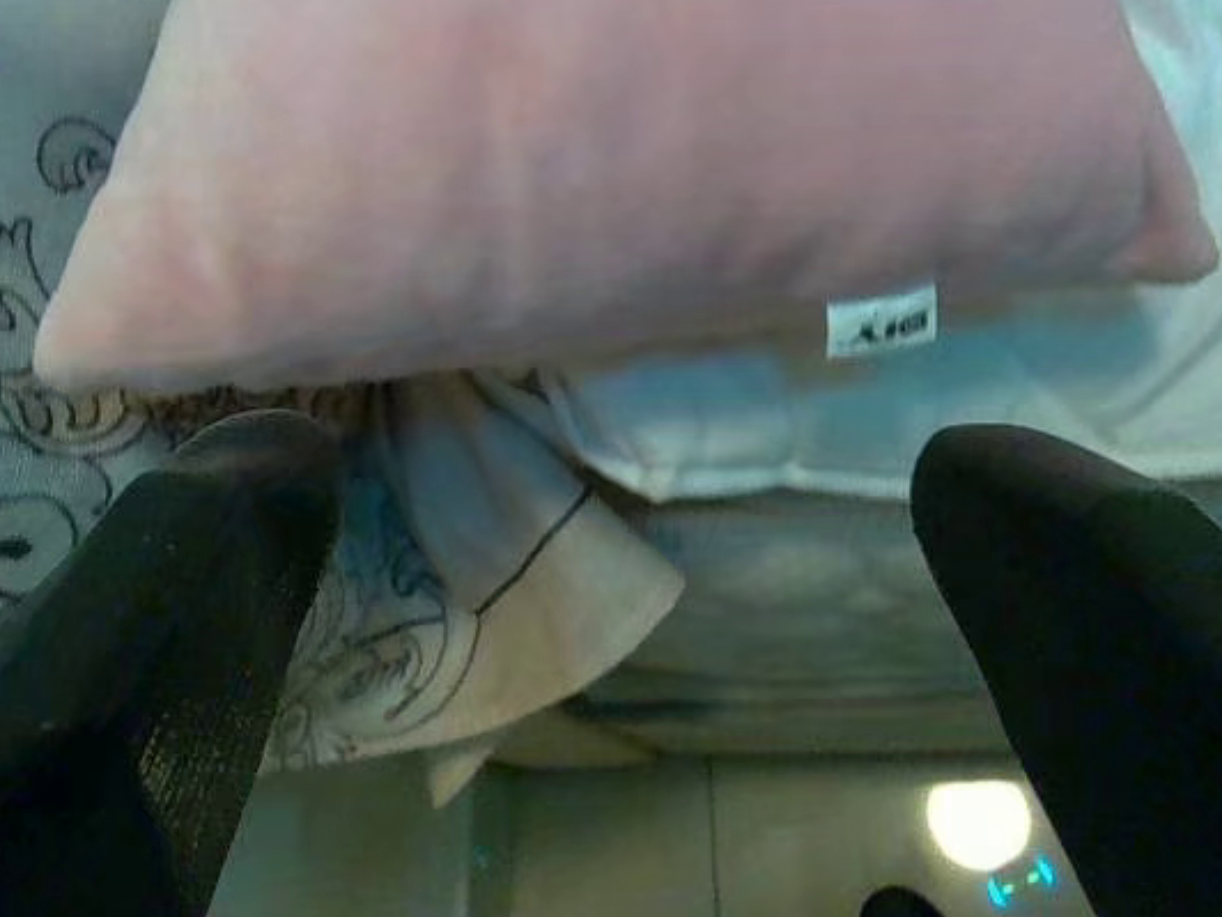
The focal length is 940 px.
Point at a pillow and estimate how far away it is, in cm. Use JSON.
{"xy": [563, 86], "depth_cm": 20.4}
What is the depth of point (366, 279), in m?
0.216
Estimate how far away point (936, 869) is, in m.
0.766
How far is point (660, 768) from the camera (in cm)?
85.5
